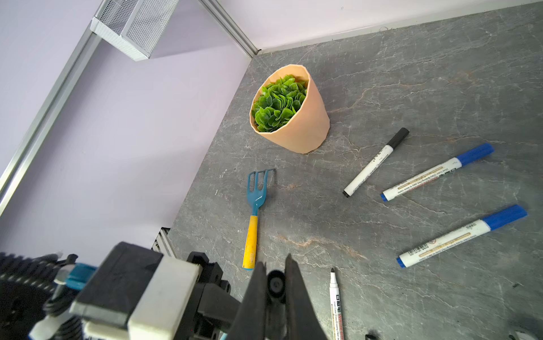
Quick one: depth of the black pen cap at pixel (276, 284) (cm)? A rough figure will do. Don't use digits.
Eight centimetres.

From the camera, how far is pixel (50, 73) (cm)? A rough figure will do. Don't use digits.
Forty-four centimetres.

Quick one: depth of pixel (473, 73) (cm)? A rough figure will do. Don't use digits.
Twenty-eight centimetres.

